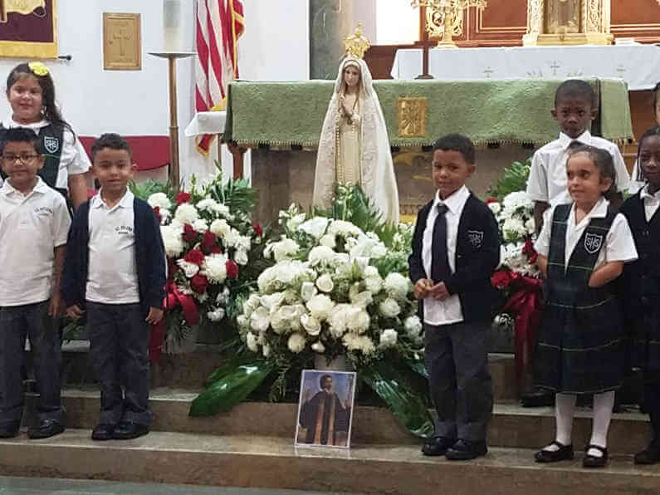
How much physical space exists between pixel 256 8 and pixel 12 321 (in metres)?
6.13

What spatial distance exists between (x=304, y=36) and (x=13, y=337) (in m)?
6.14

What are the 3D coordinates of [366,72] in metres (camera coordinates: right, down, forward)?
(0.18, -0.88, 5.99)

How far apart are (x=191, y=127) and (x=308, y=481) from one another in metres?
3.13

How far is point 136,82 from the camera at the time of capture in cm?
979

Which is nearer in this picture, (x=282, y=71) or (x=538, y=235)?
(x=538, y=235)

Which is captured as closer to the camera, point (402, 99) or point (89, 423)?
point (89, 423)

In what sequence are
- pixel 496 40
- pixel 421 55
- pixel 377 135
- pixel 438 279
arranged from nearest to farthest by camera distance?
pixel 438 279, pixel 377 135, pixel 421 55, pixel 496 40

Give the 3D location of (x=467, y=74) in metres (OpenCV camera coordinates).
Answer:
(0.98, -1.23, 8.41)

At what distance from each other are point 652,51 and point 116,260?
446cm

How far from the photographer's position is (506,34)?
10.4m

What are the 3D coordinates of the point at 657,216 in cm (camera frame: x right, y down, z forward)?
(116, -11, 418)

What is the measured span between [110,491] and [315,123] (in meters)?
2.58

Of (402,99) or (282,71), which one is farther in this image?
(282,71)

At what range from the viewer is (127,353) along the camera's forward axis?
4.72m

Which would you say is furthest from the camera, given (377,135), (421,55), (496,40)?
(496,40)

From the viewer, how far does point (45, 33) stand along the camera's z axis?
944 centimetres

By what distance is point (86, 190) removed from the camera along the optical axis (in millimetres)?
5270

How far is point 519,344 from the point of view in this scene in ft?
15.6

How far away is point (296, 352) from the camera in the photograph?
15.8 feet

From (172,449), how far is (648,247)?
1960 millimetres

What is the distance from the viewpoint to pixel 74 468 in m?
4.70

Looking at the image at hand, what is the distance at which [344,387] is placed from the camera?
4613mm
